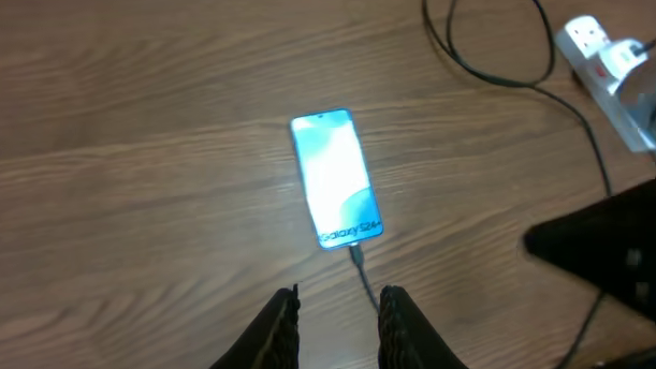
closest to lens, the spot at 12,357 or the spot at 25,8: the spot at 12,357
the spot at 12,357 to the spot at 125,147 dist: 8.7 inches
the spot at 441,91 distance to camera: 18.1 inches
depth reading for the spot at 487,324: 15.8 inches
